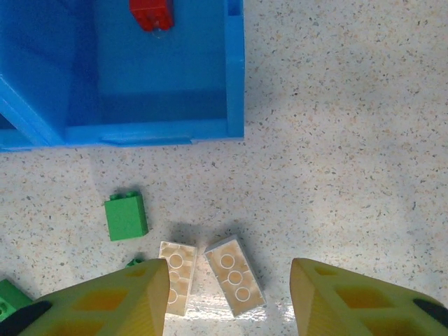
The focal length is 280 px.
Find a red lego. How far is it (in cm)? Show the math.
Location: (152, 14)
Edges: (133, 15), (172, 15)
Size in the image = 172 - 133 = 39 px
Physical size ≈ 3.4 cm
Distance from the camera = focal length · physical size / size in the image = 280 · 3.4 / 39 = 24.4 cm
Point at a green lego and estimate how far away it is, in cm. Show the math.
Location: (124, 211)
Edges: (122, 197), (129, 238)
Size in the image = √((129 - 122)² + (238 - 197)²) = 42 px
Physical size ≈ 3.8 cm
Distance from the camera = focal length · physical size / size in the image = 280 · 3.8 / 42 = 25.3 cm
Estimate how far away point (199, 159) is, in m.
0.263
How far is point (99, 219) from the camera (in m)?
0.268
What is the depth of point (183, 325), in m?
0.265
